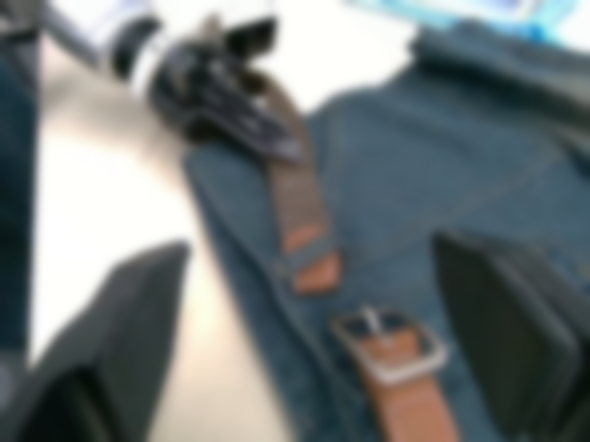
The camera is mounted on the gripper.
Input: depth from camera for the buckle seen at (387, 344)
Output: 151mm.
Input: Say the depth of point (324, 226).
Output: 208mm.
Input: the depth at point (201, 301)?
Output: 202mm.
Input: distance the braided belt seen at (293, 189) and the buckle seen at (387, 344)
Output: 109mm.
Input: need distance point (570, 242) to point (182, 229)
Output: 238mm.
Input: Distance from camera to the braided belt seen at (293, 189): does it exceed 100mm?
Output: Yes.
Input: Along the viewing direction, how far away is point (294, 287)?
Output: 183mm.
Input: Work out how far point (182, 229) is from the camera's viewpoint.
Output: 234mm.
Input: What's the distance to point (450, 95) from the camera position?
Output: 303mm.
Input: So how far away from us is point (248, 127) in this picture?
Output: 228mm.
